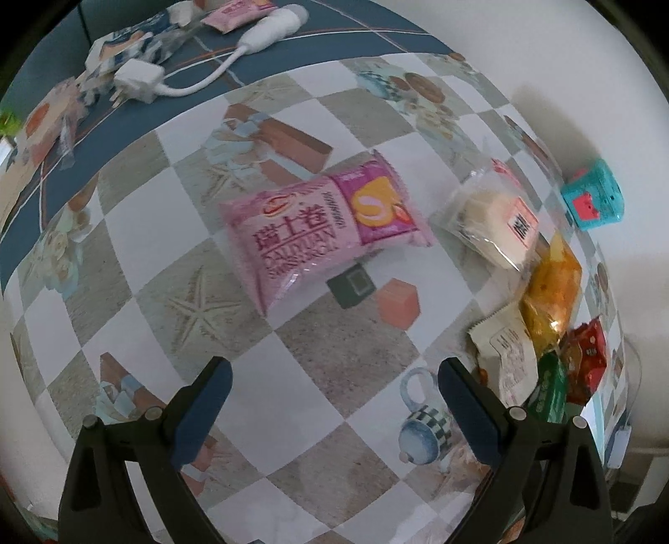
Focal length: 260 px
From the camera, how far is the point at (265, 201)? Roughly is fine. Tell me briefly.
11 centimeters or so.
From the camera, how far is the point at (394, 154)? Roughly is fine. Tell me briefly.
17 centimeters or so.
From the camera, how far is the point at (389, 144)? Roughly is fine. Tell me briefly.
17 centimeters or so.
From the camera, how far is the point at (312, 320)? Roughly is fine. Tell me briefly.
14 centimeters or so.
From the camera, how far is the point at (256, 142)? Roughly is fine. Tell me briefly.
15 centimeters or so.
